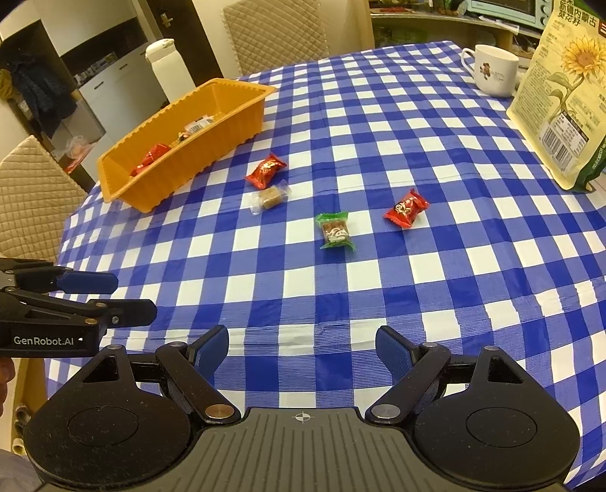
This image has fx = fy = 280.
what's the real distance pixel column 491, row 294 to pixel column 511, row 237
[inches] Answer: About 2.8 in.
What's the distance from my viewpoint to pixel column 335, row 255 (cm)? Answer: About 24.8 cm.
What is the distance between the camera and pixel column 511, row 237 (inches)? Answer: About 8.5 in.
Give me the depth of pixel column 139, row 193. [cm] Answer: About 31.1 cm.
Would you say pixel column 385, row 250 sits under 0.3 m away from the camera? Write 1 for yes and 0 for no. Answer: 1
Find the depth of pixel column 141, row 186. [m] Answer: About 0.305 m.
